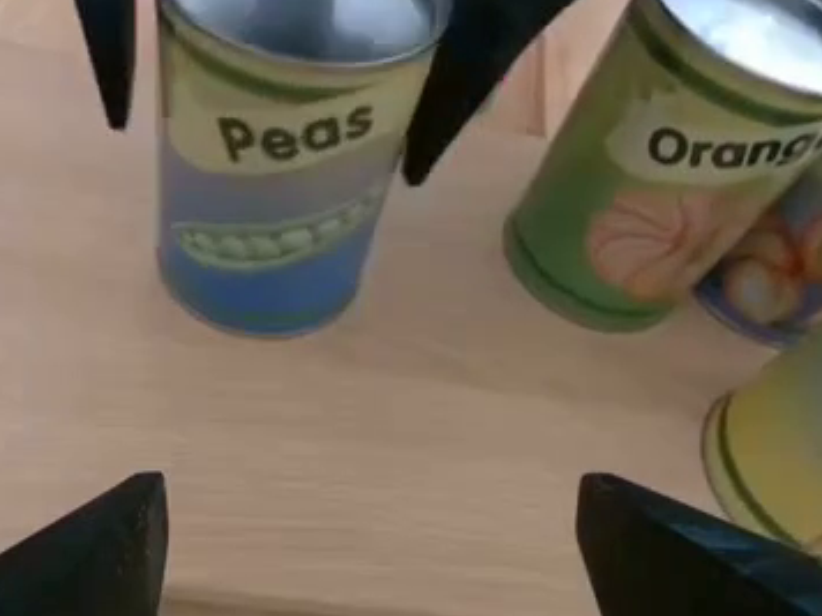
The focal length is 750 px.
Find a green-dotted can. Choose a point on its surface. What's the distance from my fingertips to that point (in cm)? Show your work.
Where the fingertips would meet: pixel (386, 498), depth ≈ 10.9 cm
Green-dotted can: pixel (751, 56), depth ≈ 17.8 cm
Forward = object depth - fingertip depth = 17.8 - 10.9 = 6.9 cm
Right of the fingertips ≈ 9.5 cm
Down from the fingertips ≈ -9.4 cm
Straight-line distance = sqrt(forward^2 + right^2 + down^2) = sqrt(6.9^2 + 9.5^2 + (-9.4)^2) = 15.0 cm
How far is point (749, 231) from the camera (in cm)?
24.0
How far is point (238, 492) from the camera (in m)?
0.201
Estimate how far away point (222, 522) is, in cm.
19.6
